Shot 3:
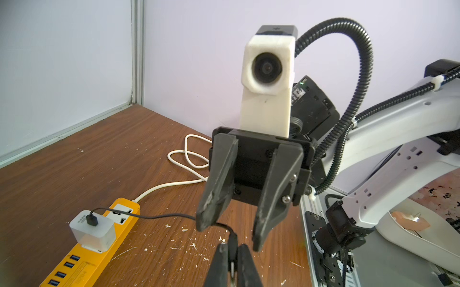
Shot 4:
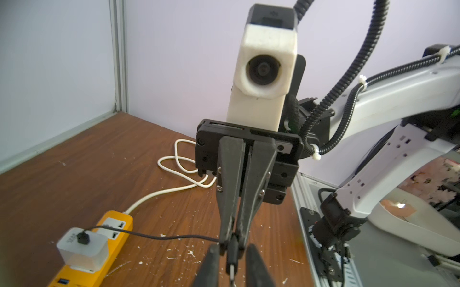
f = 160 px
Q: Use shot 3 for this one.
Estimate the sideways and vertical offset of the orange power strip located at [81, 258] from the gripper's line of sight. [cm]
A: 23.0 to the left, then 15.5 down
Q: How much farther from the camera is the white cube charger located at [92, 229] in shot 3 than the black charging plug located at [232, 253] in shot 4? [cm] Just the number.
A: 14.3
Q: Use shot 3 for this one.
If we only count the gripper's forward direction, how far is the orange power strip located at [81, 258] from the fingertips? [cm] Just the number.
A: 9.2
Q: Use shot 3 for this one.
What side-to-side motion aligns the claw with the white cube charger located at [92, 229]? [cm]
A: 20.3 to the left
